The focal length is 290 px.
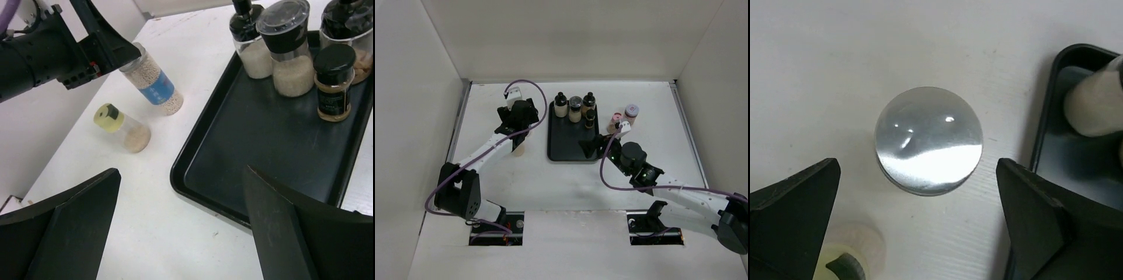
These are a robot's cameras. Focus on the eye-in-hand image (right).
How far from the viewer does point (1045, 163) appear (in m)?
0.313

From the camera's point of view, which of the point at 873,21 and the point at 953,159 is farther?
the point at 873,21

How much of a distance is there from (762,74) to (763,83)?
1.0cm

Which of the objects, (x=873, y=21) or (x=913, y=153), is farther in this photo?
(x=873, y=21)

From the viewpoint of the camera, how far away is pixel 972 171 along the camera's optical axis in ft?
0.502

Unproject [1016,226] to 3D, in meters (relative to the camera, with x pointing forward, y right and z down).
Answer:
(0.121, 0.033, 0.035)

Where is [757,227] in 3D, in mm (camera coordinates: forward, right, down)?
(80, -50, 24)

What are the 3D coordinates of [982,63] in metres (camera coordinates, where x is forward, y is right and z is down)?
(0.324, 0.051, -0.085)

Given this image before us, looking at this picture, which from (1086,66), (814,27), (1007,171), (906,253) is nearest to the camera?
(1007,171)

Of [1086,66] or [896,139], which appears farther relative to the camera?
[1086,66]

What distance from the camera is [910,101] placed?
155 millimetres

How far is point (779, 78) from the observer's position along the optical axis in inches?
11.70

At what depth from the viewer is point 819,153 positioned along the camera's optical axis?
0.289m

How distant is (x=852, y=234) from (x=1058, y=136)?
23.6cm

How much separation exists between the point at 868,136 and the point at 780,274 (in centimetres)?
21.1

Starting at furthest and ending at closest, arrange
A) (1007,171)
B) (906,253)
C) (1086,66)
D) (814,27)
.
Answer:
(1086,66) → (814,27) → (906,253) → (1007,171)

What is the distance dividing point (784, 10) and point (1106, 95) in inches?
13.33

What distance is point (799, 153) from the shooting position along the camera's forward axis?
28.7cm

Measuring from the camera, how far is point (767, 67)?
298 mm

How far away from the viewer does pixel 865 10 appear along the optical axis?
321 millimetres

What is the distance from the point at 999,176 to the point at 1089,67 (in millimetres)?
253

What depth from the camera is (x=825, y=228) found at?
0.131 metres

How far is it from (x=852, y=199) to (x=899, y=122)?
161 millimetres
